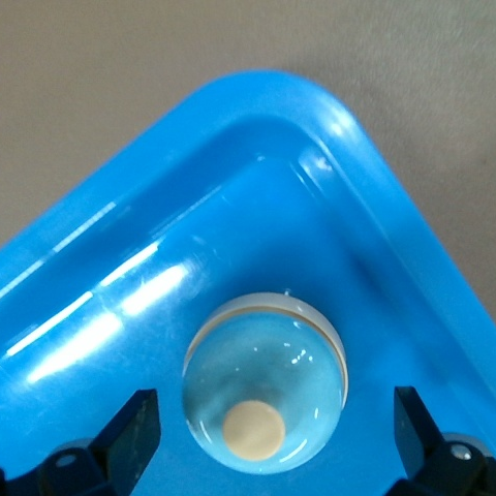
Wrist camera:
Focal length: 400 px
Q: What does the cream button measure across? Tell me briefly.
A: Probably around 0.8 in.
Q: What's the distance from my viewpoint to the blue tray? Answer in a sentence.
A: That's 6.3 in.
